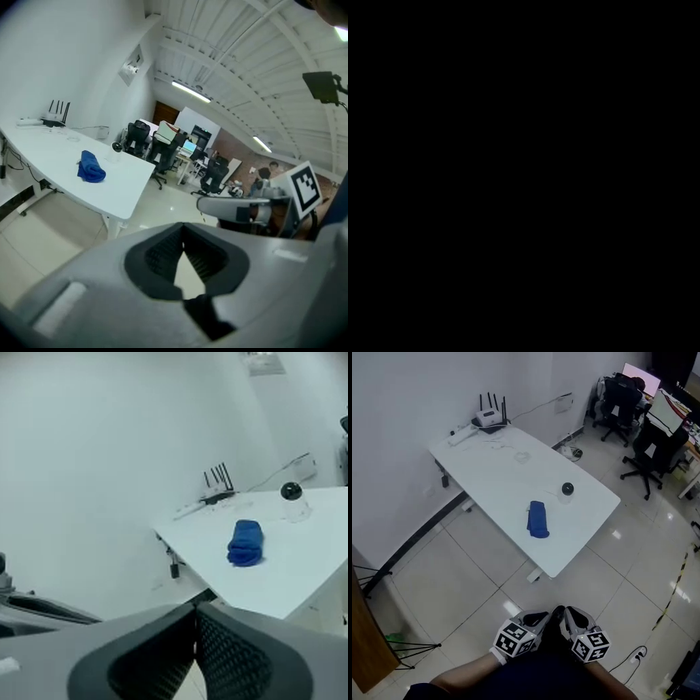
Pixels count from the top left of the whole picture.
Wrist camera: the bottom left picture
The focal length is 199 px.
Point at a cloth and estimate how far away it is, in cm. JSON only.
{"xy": [246, 542], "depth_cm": 44.6}
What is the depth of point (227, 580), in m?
0.417
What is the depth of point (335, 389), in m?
2.234
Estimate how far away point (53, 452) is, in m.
1.106
